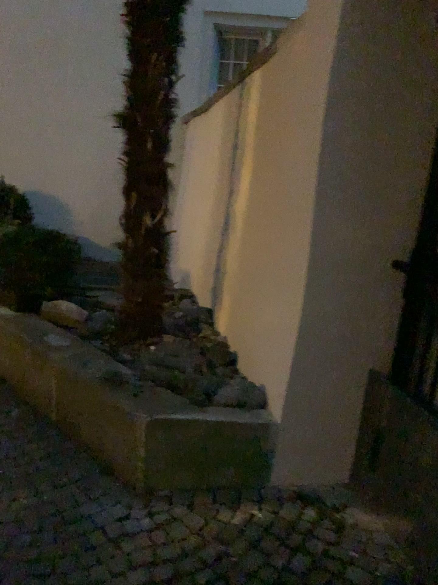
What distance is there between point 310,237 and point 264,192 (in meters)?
0.87

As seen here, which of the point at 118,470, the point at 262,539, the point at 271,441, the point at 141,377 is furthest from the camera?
the point at 141,377

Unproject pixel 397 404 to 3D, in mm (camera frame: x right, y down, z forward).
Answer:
(705, 466, 1908)

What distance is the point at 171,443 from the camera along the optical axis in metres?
2.12

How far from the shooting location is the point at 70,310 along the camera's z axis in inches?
131

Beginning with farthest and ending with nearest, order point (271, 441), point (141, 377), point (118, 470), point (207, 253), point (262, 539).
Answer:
point (207, 253), point (141, 377), point (118, 470), point (271, 441), point (262, 539)

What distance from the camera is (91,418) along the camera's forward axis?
2.51m

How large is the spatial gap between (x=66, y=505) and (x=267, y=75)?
2.52m

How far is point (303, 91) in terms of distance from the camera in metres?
2.12

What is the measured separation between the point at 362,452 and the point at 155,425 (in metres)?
0.94

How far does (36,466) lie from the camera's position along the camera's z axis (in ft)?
7.66

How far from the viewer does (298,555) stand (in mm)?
1803

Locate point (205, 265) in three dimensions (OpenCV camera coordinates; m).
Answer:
(-0.12, -0.20, 4.52)

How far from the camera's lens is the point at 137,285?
10.0 feet

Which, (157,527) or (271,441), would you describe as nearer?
(157,527)

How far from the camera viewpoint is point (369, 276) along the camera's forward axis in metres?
2.01

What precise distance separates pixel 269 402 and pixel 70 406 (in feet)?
3.70

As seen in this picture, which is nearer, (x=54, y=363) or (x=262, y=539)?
(x=262, y=539)

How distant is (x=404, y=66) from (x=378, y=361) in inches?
46.7

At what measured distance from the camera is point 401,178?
1.92 m

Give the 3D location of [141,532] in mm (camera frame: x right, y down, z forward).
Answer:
(-303, 971, 1911)

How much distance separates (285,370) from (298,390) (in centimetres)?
16
